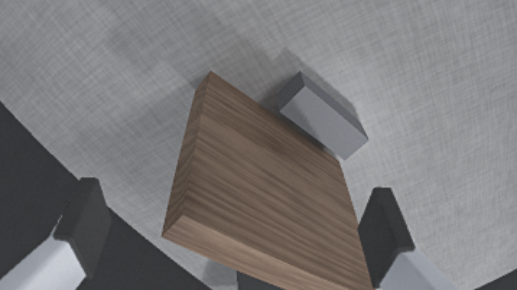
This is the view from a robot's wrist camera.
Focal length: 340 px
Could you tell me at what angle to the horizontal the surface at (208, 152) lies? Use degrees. 90
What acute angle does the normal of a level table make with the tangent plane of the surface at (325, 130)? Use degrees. 90
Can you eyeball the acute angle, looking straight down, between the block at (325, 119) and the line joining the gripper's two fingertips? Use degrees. 36
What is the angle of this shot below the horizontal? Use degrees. 53
